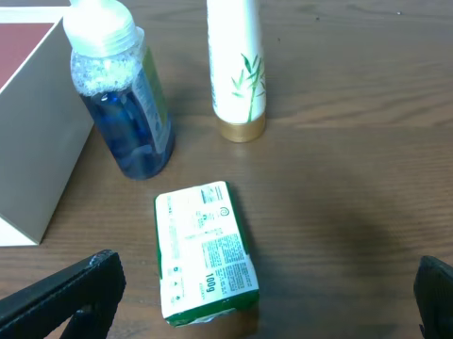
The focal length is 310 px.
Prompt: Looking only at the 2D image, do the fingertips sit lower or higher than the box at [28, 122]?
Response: lower

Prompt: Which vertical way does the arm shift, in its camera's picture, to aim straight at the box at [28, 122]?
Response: up

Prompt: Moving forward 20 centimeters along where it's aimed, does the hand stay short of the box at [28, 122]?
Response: no

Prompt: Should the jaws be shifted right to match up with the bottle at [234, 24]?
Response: no

